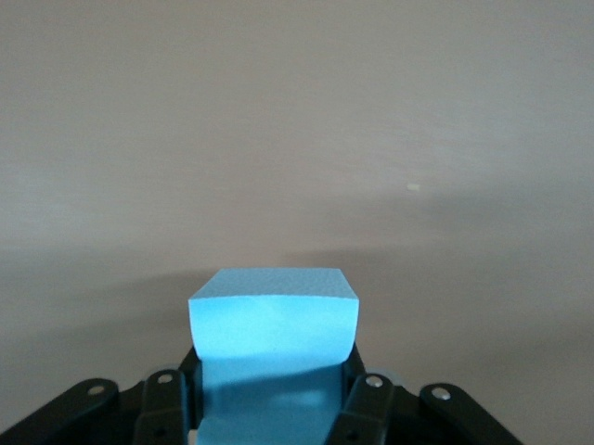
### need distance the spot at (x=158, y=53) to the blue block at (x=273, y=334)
Roughly 23cm

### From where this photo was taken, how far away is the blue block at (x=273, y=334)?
Roughly 12cm

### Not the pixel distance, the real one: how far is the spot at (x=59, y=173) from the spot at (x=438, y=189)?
Roughly 29cm

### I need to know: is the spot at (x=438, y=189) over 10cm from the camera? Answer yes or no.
Yes

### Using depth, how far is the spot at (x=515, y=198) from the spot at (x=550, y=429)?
Roughly 21cm

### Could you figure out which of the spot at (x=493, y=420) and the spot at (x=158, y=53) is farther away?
The spot at (x=158, y=53)

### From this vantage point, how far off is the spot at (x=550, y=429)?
Roughly 31cm

